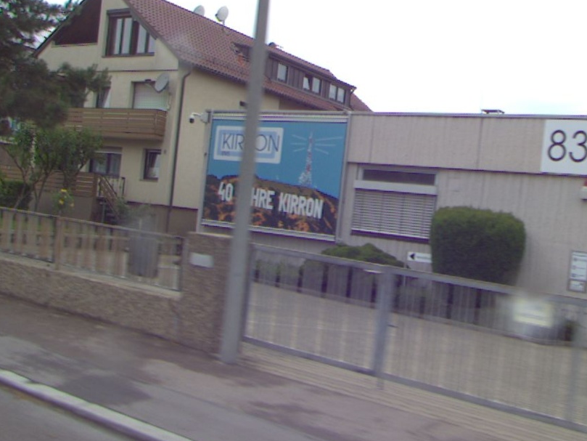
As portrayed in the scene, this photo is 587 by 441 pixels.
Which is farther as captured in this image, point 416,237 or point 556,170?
point 416,237

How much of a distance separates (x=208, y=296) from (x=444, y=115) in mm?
12085

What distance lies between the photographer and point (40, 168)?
30527 millimetres

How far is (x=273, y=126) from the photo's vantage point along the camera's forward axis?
2125cm

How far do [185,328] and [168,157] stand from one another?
22076 mm

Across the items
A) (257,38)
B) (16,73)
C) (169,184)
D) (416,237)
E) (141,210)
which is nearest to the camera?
(257,38)

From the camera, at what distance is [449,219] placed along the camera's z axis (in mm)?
15912

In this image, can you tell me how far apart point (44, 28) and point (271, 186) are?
26.4ft

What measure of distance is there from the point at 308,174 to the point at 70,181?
11.5m

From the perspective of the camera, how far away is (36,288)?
9074 mm

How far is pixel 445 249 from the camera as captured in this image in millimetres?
15917

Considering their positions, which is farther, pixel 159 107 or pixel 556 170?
pixel 159 107

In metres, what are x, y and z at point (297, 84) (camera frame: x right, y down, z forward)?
(0.31, -6.51, 36.05)

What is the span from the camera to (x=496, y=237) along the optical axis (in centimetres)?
1537

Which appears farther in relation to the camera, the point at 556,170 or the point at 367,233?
the point at 367,233

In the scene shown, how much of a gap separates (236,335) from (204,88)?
24.2 metres

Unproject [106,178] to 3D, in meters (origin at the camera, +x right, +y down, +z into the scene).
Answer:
(-7.72, -1.70, 31.03)

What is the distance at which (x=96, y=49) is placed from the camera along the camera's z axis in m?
31.9

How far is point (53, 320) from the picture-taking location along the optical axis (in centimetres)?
811

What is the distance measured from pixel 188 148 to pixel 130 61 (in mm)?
4382

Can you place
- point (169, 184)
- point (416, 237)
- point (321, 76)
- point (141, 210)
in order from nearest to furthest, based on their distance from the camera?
point (416, 237)
point (141, 210)
point (169, 184)
point (321, 76)

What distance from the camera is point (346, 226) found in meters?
19.7

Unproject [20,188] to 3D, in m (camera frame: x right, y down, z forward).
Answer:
(-10.97, -1.23, 30.47)
